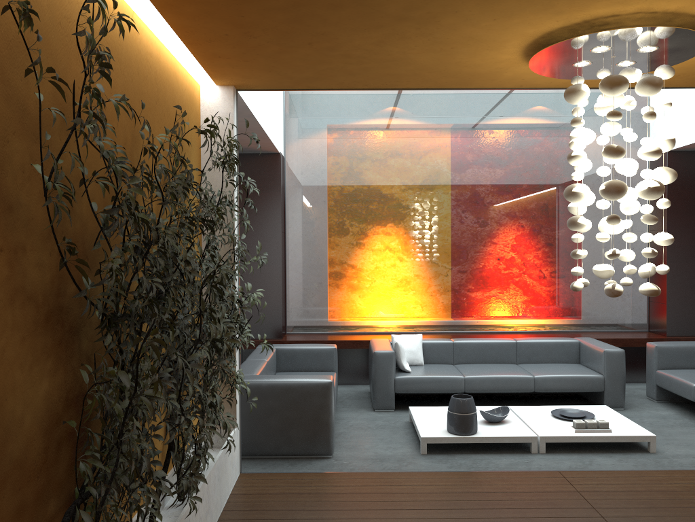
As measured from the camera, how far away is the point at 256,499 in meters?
4.22

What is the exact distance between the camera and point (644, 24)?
3361mm

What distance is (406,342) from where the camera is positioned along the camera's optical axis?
7059 mm

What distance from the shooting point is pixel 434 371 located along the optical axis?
6.71 metres

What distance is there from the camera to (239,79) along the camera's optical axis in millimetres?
4383

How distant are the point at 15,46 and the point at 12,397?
3.80 ft

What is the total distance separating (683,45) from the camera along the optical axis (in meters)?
3.50

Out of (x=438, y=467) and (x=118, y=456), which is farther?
(x=438, y=467)

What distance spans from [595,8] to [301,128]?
17.9 ft

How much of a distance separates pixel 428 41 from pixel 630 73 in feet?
4.00

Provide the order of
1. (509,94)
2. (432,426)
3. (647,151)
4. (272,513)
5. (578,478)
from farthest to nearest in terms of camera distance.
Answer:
(509,94), (432,426), (578,478), (272,513), (647,151)

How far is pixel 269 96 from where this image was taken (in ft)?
22.1

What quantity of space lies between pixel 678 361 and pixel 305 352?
13.8 feet

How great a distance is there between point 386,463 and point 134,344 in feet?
11.9

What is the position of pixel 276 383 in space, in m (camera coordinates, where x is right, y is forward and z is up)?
(-0.60, 5.05, -1.03)

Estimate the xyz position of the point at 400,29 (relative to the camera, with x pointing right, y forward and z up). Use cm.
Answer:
(30, 341, 131)

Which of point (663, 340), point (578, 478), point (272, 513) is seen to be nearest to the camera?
point (272, 513)

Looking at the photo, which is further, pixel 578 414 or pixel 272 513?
pixel 578 414

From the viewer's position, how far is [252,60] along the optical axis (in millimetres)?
3959

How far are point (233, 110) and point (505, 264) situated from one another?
492 centimetres

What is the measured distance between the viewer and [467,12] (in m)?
3.17

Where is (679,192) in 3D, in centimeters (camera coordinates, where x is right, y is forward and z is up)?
(428, 776, 89)

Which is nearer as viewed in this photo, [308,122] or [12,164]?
[12,164]
